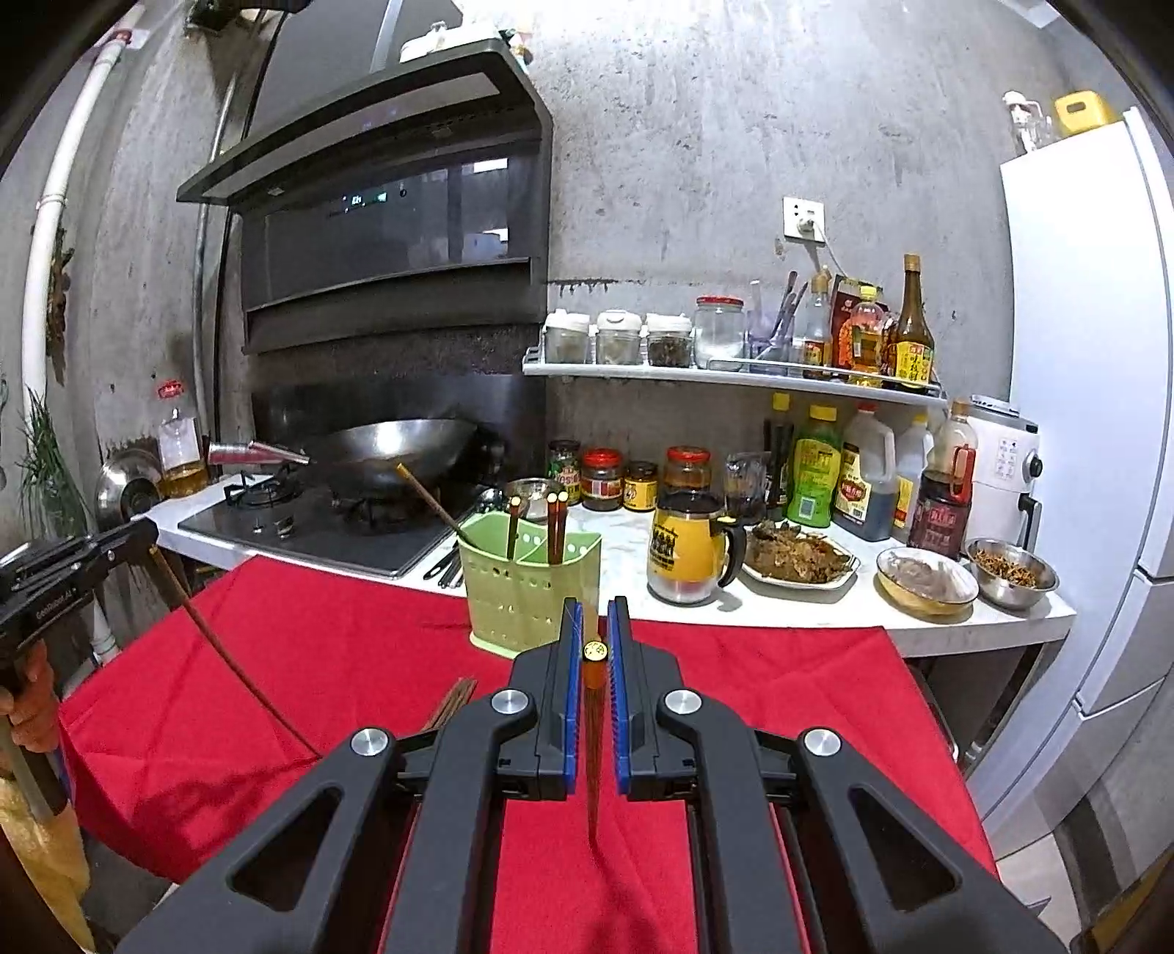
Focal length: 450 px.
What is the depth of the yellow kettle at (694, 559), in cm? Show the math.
Actual size ≈ 14.8 cm
Edge pixels: (686, 604), (707, 493)
Size in the image = sqrt((707 - 686)^2 + (604 - 493)^2) = 113 px
Distance = focal length * actual size / size in the image = 450 * 14.8 / 113 = 58.9 cm
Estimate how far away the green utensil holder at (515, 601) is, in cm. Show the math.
Actual size ≈ 14.1 cm
Edge pixels: (464, 582), (598, 590)
Size in the image = sqrt((598 - 464)^2 + (590 - 582)^2) = 134 px
Distance = focal length * actual size / size in the image = 450 * 14.1 / 134 = 47.4 cm
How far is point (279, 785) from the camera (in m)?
0.26
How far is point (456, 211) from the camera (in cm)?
75.8
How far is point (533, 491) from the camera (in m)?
0.87
